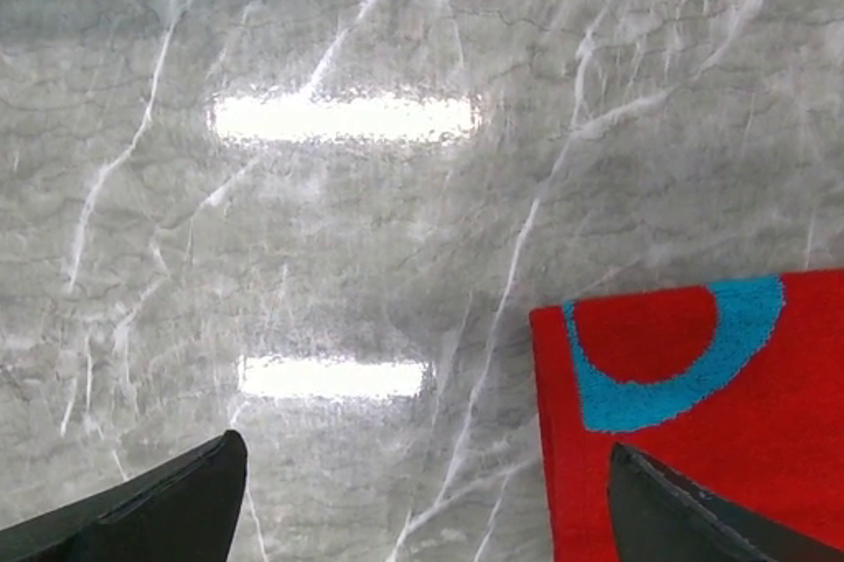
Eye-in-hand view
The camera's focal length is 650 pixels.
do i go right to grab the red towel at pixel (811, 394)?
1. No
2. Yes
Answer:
2.
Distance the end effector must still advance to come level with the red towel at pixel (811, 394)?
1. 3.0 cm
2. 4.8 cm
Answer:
2.
